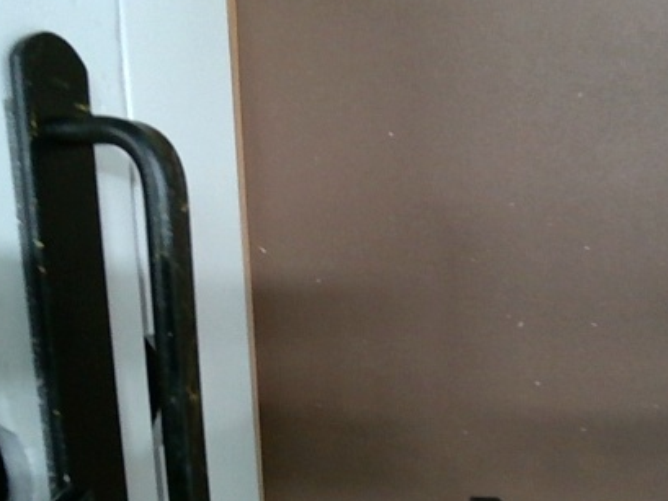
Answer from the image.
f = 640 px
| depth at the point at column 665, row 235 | 11 inches |
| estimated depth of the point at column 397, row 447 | 12 inches |
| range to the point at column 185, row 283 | 6 inches |
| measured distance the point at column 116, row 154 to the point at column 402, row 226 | 6 inches |
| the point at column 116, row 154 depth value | 7 inches |
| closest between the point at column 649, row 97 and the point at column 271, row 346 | The point at column 649, row 97 |
